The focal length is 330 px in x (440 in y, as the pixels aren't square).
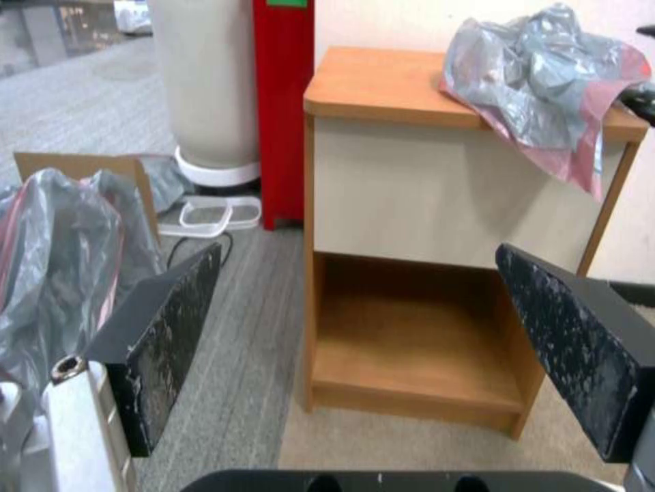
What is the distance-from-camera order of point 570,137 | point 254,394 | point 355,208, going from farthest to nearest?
point 254,394
point 355,208
point 570,137

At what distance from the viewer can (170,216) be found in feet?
3.49

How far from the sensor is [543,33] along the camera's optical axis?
0.41 metres

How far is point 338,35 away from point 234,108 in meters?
0.46

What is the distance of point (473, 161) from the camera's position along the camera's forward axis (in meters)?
0.40

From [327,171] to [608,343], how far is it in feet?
1.19

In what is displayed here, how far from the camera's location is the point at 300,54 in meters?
0.84

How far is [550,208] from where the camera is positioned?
410mm

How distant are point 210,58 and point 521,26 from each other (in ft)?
2.61

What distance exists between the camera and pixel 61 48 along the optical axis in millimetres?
2881

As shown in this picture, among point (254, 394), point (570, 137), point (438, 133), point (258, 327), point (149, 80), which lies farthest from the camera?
point (149, 80)

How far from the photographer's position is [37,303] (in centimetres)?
55.9

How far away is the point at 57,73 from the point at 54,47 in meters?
0.79

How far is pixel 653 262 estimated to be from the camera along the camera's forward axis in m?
0.80

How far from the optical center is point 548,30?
0.41 metres

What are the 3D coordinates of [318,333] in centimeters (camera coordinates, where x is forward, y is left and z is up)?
(65.9, 1.5, -13.0)

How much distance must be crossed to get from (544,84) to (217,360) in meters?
0.66

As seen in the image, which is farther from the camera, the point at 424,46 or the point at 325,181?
the point at 424,46

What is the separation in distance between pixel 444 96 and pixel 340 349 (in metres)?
0.38

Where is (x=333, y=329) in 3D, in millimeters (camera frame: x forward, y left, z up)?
(670, -14, -126)

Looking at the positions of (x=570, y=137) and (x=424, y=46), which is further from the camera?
(x=424, y=46)

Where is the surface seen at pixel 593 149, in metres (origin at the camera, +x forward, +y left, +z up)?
(0.301, -0.243, 0.066)

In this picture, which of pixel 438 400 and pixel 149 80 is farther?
pixel 149 80
